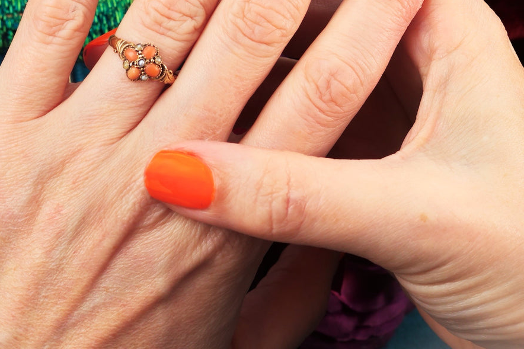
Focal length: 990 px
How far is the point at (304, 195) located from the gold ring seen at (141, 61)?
Around 0.048 m
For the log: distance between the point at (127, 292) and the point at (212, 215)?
Around 0.029 m
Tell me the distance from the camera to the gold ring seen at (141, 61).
Around 0.220 m
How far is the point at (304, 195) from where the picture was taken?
Around 0.199 m
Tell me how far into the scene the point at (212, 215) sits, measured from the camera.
Around 0.206 m
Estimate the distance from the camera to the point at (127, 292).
Around 0.219 m
